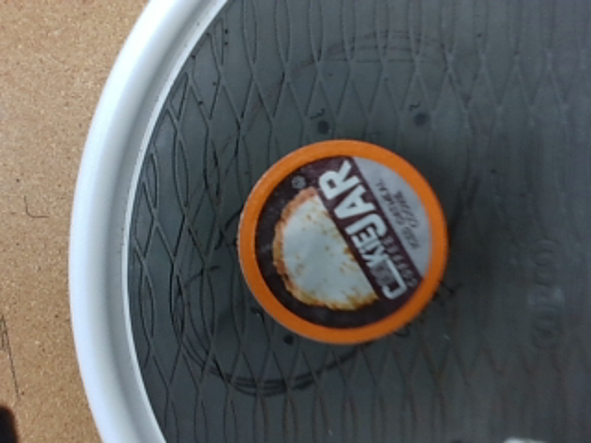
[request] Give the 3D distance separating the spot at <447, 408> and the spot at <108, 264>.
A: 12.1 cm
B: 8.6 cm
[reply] A: 12.1 cm
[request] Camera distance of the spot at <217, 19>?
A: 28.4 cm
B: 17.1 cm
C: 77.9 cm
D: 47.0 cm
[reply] B: 17.1 cm
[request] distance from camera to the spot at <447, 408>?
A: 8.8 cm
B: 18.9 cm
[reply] B: 18.9 cm
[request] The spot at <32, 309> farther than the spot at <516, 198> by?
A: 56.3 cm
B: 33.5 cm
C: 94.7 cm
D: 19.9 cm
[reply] D: 19.9 cm
